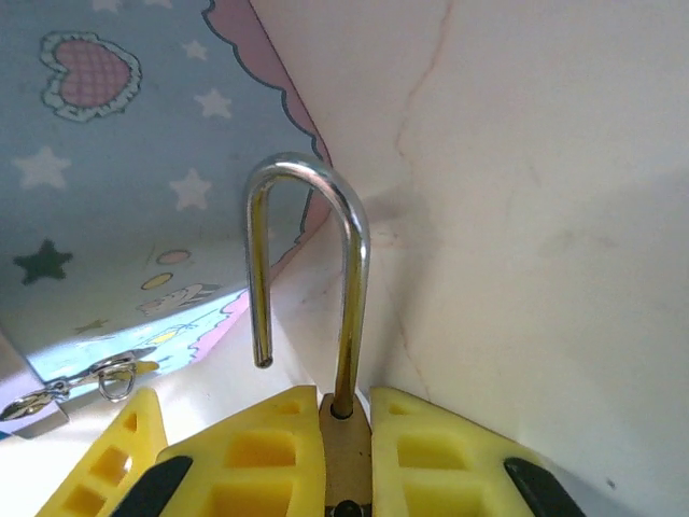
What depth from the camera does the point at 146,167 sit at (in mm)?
66

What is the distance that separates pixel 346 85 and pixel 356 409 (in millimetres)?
64

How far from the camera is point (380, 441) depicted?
0.070 m

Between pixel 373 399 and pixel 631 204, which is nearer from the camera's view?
pixel 631 204

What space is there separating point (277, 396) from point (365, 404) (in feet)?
0.076

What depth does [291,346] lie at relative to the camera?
0.125 m

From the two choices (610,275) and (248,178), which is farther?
(248,178)

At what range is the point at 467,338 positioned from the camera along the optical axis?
0.231 feet

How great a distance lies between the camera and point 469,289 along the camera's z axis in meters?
0.067

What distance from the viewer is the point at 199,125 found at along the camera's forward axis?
0.235 feet

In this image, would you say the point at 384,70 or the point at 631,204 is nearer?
the point at 631,204

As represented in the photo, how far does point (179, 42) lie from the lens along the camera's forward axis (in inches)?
2.81

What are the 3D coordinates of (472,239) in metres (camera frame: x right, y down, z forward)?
(0.020, -0.003, 0.064)

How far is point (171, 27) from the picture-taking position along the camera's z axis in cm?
7.1

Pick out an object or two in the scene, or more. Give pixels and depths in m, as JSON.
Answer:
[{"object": "padlock", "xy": [346, 447], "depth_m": 0.077}]

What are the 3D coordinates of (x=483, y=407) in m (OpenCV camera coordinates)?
(0.024, 0.025, 0.072)

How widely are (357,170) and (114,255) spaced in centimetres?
4.4

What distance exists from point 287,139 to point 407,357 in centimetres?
4.8
